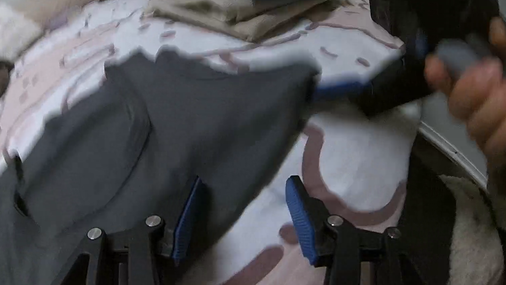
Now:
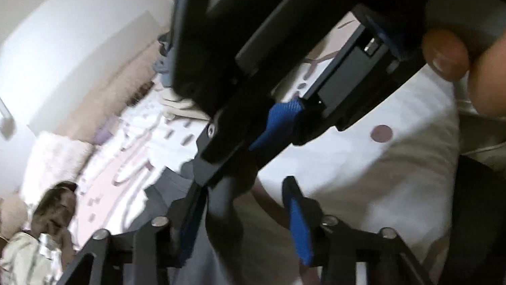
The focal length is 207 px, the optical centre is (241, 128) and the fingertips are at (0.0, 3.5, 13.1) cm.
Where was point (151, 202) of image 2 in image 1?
[112, 82]
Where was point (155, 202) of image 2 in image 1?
[118, 82]
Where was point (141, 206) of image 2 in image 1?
[95, 83]
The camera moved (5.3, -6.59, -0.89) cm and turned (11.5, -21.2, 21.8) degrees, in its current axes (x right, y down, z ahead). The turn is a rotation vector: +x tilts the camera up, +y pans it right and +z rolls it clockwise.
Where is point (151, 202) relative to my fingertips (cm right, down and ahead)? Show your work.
In image 1: (112, 82)
Lens distortion: too large to triangulate
Estimated depth ≈ 22.9 cm
Right of the camera ≈ -11.3 cm
Down from the camera ≈ 9.2 cm
From the fingertips = (right, down, depth) − fingertips = (-11.3, 9.2, 22.9) − (0.0, 3.5, 13.1) = (-11.3, 5.7, 9.8) cm
Between the fingers? no
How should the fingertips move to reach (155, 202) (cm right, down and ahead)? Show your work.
In image 1: (118, 82)
Lens distortion: too large to triangulate
Estimated depth ≈ 22.3 cm
Right of the camera ≈ -10.4 cm
Down from the camera ≈ 8.9 cm
From the fingertips = (right, down, depth) − fingertips = (-10.4, 8.9, 22.3) − (0.0, 3.5, 13.1) = (-10.4, 5.4, 9.2) cm
Between the fingers? no
